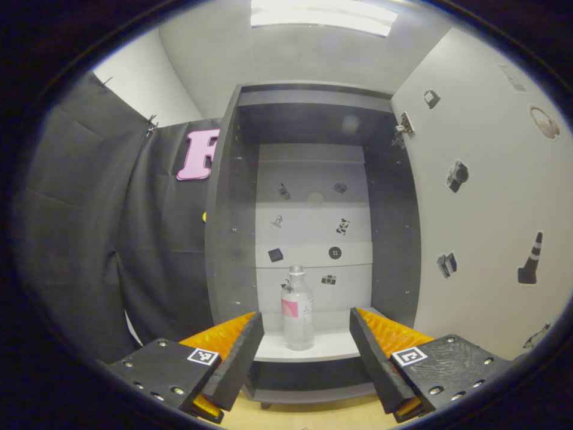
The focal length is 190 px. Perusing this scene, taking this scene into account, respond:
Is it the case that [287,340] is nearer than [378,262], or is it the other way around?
[287,340]

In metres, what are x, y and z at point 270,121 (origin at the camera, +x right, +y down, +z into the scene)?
(-0.052, -0.295, 0.473)

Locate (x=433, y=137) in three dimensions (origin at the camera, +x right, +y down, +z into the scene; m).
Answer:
(0.246, -0.155, 0.228)

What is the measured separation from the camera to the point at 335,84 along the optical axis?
1.181ft

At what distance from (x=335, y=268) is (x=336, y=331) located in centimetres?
23.1

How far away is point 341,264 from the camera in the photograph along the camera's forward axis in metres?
0.559

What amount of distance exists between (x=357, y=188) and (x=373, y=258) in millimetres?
270

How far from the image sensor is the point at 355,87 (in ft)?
1.174

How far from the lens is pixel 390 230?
17.08 inches

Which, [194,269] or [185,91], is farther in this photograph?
[185,91]

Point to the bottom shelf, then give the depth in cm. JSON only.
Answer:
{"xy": [336, 346], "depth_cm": 29.8}

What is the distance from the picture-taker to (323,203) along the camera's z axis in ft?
1.980

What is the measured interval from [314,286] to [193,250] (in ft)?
1.793

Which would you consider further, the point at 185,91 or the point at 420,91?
the point at 185,91

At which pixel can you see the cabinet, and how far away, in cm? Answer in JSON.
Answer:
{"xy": [307, 120], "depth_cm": 46.6}

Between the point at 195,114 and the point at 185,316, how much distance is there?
2.637 meters

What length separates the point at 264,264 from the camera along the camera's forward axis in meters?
0.571

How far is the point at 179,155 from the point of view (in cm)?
89.1

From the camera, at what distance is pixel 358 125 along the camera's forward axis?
0.473 meters

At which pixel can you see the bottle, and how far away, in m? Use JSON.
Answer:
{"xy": [296, 309], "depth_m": 0.309}
